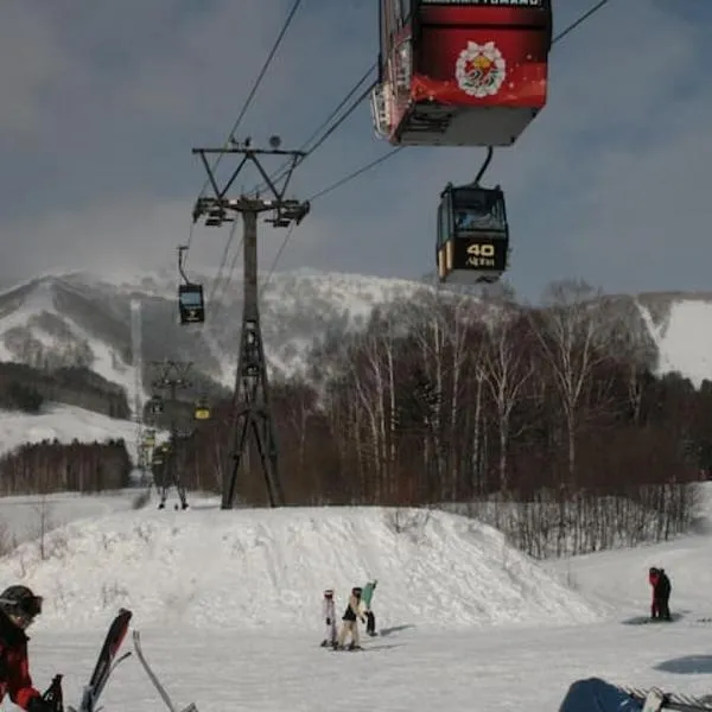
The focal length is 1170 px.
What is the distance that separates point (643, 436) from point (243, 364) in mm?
34468

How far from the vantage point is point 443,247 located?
14945mm

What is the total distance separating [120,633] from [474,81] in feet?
20.1

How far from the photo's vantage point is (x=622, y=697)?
180 inches

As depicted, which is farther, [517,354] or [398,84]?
[517,354]

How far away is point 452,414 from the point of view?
186 ft

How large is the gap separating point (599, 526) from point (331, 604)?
3275 cm

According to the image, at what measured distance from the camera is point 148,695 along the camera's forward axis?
16828mm

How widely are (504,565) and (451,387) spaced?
32339 millimetres

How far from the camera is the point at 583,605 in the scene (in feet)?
104

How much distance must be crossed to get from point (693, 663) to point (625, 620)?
11582 mm

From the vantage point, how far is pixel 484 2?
1119 cm

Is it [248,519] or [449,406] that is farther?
[449,406]

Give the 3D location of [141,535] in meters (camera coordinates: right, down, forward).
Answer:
(-5.94, 4.99, 32.59)

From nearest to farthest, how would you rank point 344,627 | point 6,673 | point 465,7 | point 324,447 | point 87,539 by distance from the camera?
1. point 6,673
2. point 465,7
3. point 344,627
4. point 87,539
5. point 324,447

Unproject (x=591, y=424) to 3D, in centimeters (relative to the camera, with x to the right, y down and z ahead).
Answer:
(1328, 385, 6625)

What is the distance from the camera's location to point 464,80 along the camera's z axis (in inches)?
439

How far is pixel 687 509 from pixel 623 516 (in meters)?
4.86

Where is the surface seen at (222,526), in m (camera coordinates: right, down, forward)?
(-3.73, 4.76, 32.84)

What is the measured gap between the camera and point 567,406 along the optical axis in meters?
59.2

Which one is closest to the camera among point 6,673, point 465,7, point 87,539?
point 6,673

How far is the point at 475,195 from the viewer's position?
14602mm
